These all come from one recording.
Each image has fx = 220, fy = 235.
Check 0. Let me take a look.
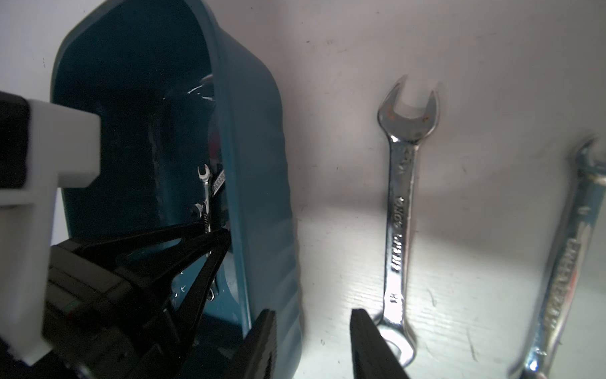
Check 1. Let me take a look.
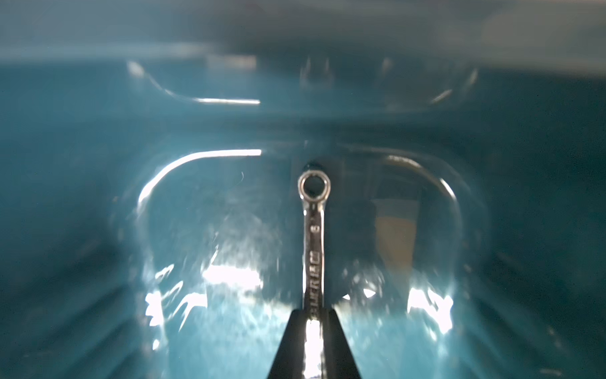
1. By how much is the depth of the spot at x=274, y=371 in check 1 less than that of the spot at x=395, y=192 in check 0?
59 millimeters
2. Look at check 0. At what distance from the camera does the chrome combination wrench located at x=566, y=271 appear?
95 millimeters
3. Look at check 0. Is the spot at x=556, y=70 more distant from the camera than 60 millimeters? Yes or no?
Yes
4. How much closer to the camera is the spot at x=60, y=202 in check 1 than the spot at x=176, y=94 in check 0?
115 millimeters
